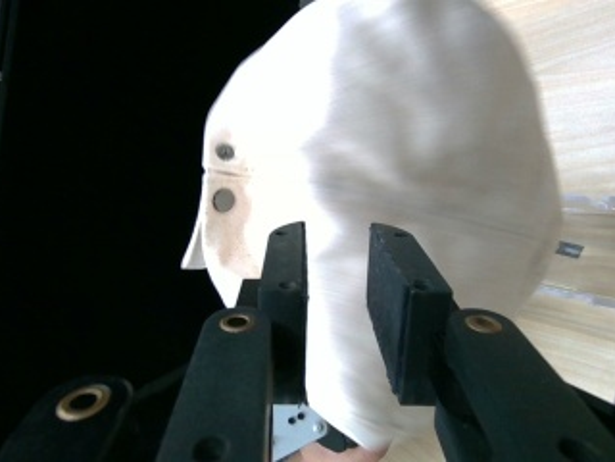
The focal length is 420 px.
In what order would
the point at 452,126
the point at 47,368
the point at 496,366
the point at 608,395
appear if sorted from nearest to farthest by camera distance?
1. the point at 496,366
2. the point at 452,126
3. the point at 608,395
4. the point at 47,368

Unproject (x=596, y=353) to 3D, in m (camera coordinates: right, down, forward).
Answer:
(0.213, 0.090, 0.309)

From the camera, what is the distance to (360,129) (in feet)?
0.544

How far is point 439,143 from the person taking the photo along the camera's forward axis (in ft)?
0.543

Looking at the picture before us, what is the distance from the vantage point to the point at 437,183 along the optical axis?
16.9 cm

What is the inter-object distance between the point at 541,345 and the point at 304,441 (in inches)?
8.25

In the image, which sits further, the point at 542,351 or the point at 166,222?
the point at 166,222

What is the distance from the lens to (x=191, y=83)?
1112 millimetres

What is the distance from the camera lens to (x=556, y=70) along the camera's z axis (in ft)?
1.151

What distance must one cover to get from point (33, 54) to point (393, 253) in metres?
1.124

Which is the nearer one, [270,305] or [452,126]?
[270,305]

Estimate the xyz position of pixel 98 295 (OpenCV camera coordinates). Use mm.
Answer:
(-522, 161, 1035)

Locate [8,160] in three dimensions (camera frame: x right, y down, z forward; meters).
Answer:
(-0.671, -0.158, 0.921)

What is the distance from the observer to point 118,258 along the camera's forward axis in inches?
41.37

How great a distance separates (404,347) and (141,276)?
1105mm

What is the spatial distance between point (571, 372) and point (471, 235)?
0.737ft

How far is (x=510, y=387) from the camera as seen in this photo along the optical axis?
0.189ft

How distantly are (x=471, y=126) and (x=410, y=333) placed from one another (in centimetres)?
11.4

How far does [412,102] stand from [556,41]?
278 millimetres

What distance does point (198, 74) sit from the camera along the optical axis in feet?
3.677

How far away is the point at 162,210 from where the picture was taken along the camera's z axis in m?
1.098

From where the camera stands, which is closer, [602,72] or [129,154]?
[602,72]

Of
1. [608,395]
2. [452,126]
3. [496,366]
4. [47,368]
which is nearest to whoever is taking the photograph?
[496,366]
